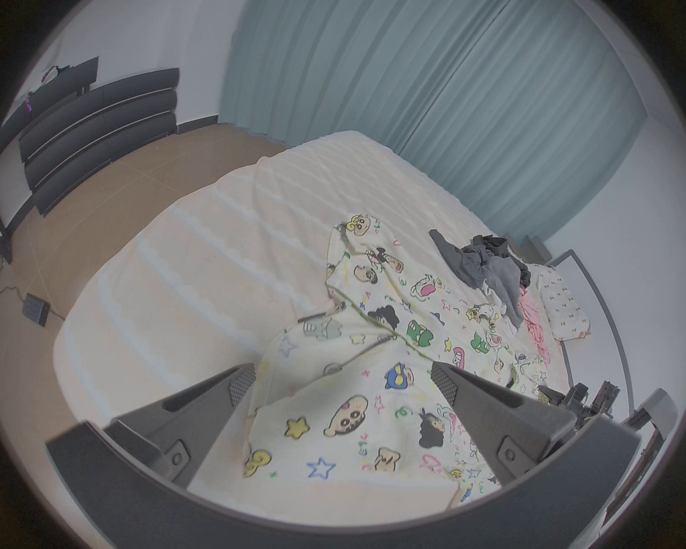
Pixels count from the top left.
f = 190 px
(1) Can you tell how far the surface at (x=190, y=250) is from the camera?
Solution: About 0.199 meters
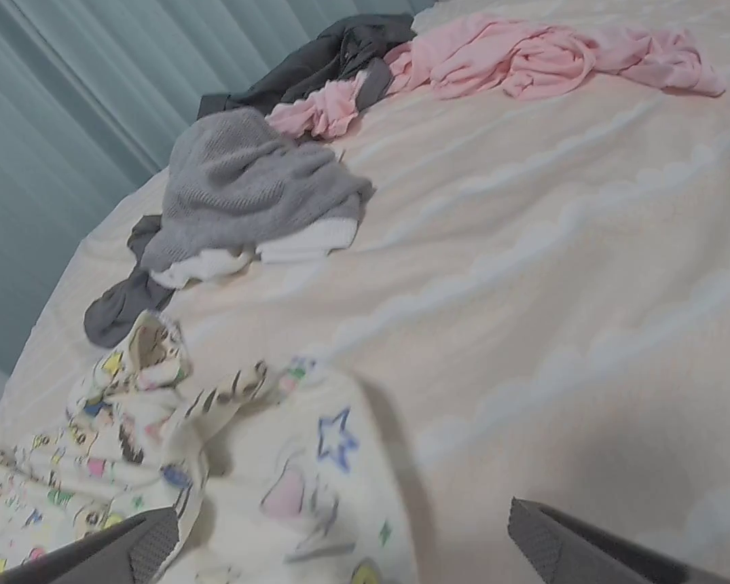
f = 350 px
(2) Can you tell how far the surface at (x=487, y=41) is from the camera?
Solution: About 0.335 meters
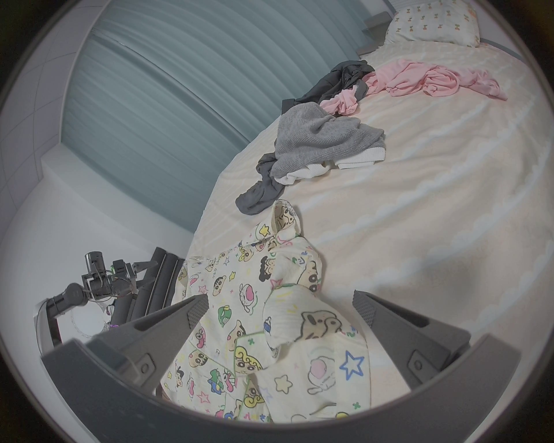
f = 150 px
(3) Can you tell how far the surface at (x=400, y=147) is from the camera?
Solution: About 0.174 meters
